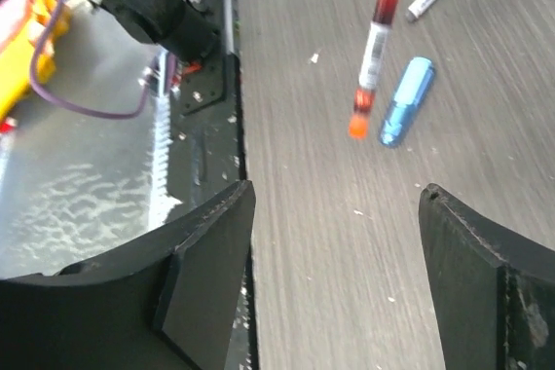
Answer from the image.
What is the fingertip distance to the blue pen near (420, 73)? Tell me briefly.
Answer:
That's about 0.260 meters.
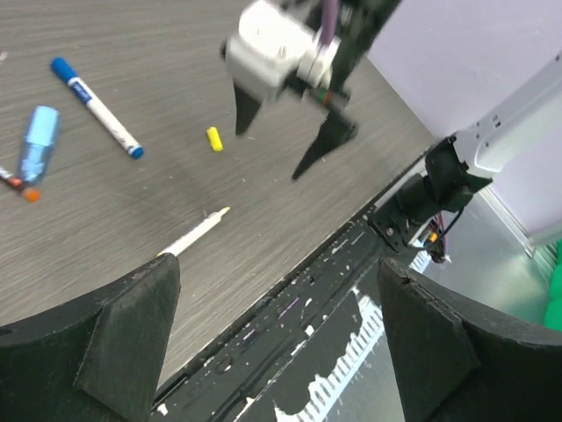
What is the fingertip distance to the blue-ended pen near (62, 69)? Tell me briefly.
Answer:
That's about 0.403 meters.
